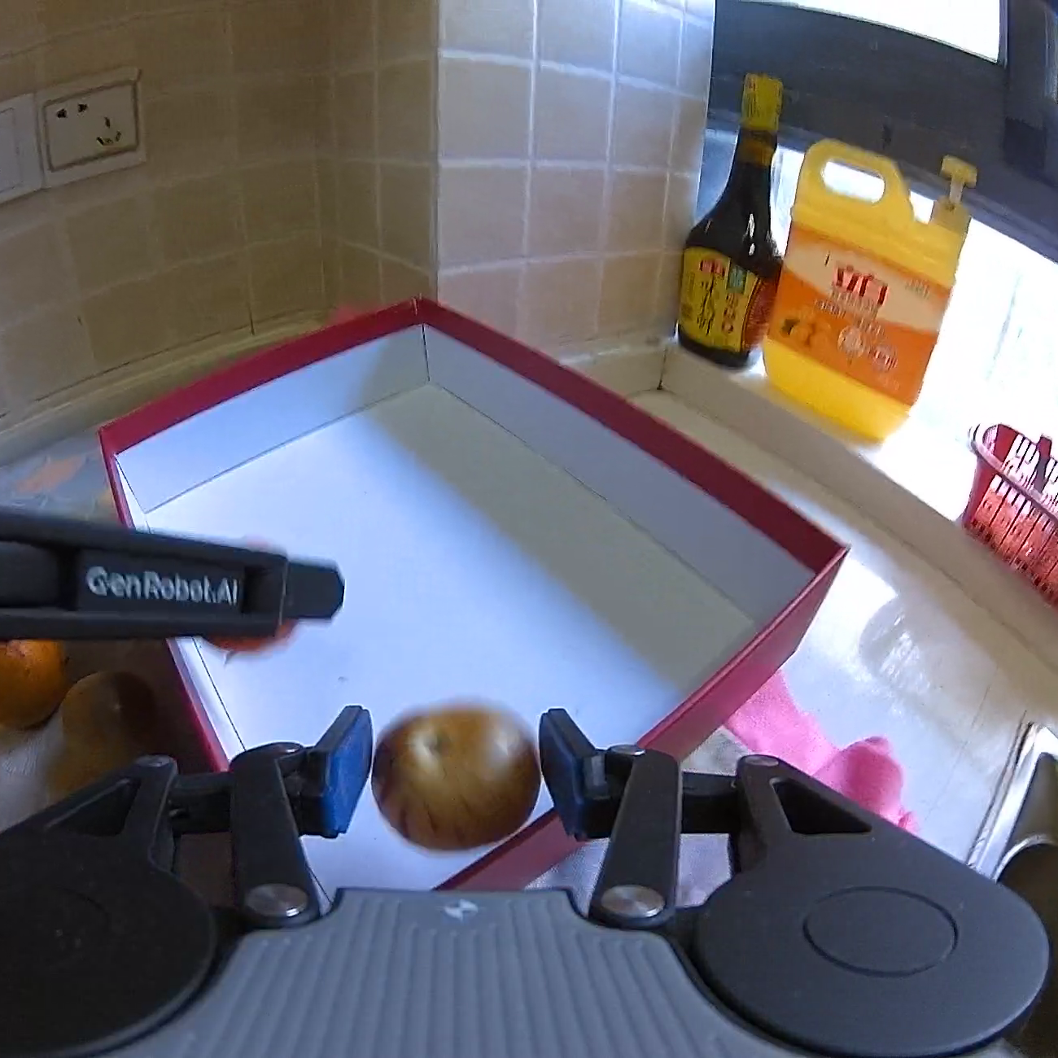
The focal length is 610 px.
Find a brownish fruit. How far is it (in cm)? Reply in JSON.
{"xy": [456, 773], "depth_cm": 11.9}
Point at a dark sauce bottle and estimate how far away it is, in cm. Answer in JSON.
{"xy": [728, 262], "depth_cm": 41.9}
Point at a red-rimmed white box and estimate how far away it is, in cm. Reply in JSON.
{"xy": [534, 548], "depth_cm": 30.0}
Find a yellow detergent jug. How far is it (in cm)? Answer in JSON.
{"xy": [868, 277], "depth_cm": 33.5}
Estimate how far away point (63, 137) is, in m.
0.289
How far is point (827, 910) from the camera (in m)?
0.049
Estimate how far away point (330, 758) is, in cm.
10.4
